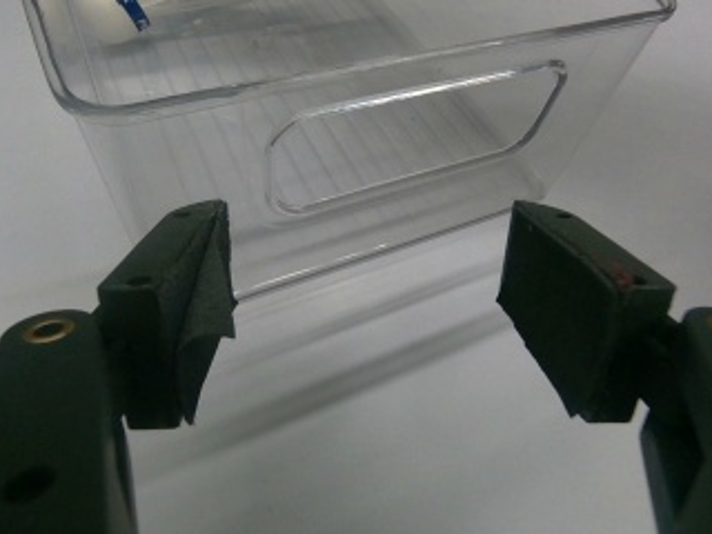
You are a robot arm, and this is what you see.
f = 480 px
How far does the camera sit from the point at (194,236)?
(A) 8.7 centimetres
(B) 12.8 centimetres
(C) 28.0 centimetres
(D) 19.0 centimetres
A
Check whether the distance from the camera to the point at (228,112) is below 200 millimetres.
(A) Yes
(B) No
A
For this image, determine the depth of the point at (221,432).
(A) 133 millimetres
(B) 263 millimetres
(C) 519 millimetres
A
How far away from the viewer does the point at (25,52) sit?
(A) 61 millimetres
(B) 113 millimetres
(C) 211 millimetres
C
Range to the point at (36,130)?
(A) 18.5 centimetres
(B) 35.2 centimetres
A
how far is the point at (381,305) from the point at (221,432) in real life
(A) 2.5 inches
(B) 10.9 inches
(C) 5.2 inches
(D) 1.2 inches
A
